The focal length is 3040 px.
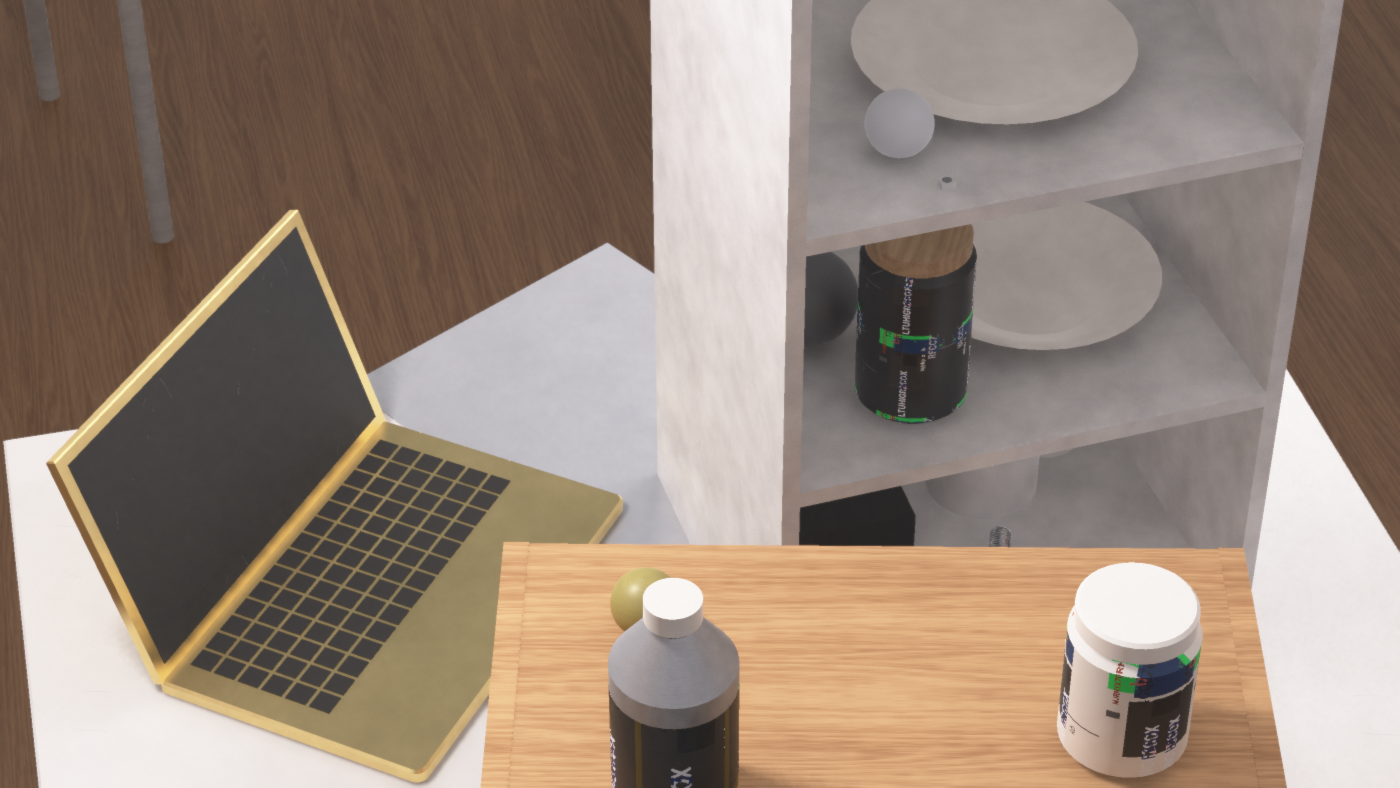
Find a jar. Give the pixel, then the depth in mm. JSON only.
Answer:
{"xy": [915, 324], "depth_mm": 1925}

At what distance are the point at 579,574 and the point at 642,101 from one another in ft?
8.09

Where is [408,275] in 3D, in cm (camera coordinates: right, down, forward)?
(-37.0, -15.0, 385.7)

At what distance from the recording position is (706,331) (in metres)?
2.04

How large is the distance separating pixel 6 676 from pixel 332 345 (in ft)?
4.00

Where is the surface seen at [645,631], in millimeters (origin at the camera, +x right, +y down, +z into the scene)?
(-27, 119, 1522)

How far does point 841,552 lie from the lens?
1.75 metres

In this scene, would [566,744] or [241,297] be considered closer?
[566,744]

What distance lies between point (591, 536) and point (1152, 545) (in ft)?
1.33

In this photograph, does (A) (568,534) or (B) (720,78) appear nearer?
(B) (720,78)

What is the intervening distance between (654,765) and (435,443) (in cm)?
77.1

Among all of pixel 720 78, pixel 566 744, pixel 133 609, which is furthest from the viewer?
pixel 133 609

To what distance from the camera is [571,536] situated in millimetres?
2202

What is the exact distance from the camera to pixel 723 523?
209.9cm

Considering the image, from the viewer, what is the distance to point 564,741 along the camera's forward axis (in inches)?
64.54

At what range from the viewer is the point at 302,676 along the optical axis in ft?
6.86

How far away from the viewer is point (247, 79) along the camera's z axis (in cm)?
419.8

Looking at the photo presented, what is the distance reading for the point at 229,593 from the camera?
2149 millimetres
